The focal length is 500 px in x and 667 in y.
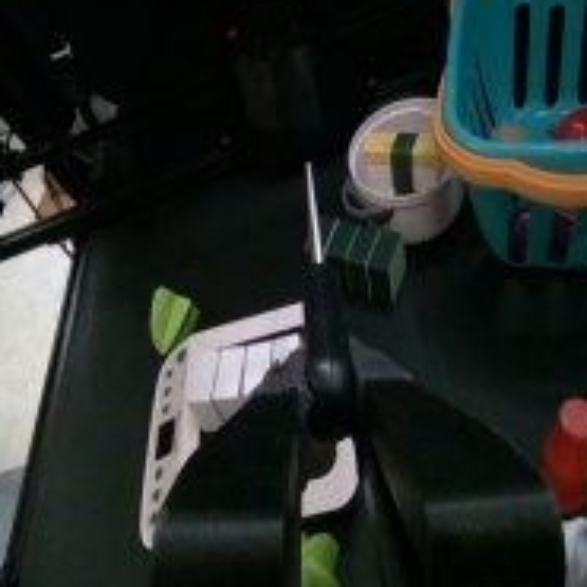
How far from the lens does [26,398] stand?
1.712m

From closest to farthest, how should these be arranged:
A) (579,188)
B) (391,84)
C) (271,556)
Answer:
(271,556) → (579,188) → (391,84)

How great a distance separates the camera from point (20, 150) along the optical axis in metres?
0.832

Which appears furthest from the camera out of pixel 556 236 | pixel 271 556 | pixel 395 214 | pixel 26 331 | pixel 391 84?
pixel 26 331

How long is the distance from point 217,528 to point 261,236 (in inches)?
19.82

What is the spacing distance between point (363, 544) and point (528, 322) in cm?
19.6

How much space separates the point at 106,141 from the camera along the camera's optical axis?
2.597 feet

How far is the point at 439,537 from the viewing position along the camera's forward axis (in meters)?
0.071

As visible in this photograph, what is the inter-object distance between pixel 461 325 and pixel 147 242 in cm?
39.4

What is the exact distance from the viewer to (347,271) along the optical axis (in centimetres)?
46.6

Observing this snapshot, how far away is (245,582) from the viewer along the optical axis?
0.231 ft

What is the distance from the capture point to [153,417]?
44.7 cm

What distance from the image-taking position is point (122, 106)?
0.793 meters

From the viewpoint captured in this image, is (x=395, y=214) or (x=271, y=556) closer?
(x=271, y=556)

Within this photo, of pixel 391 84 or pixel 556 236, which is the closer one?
pixel 556 236

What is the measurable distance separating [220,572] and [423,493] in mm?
32

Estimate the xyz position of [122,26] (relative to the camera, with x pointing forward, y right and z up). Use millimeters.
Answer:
(724, -246, 287)

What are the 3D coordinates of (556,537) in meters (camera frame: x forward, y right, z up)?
(0.070, 0.038, -0.026)

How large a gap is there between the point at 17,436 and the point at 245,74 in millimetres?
1451

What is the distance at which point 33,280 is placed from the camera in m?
2.091

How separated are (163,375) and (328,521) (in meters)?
0.188

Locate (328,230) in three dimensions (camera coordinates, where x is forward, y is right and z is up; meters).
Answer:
(0.482, 0.034, 0.046)
